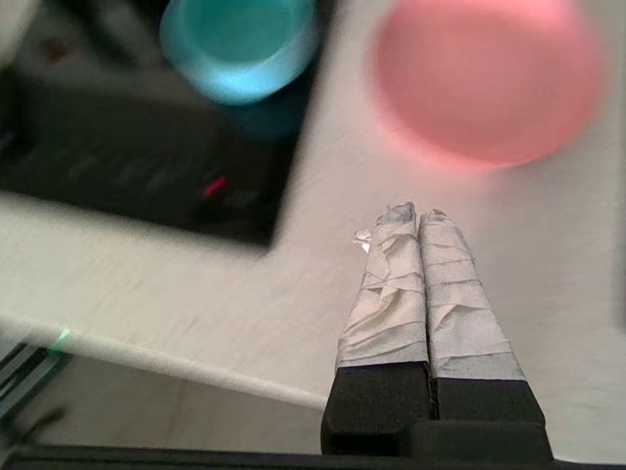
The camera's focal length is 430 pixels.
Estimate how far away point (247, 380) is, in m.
0.323
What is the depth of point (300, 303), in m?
0.334
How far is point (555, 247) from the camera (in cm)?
35.8
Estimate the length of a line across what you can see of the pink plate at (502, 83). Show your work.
Physical size ≈ 19.3 cm
Endpoints: (372, 83), (600, 83)
Apparent size = 600 - 372 = 228 px
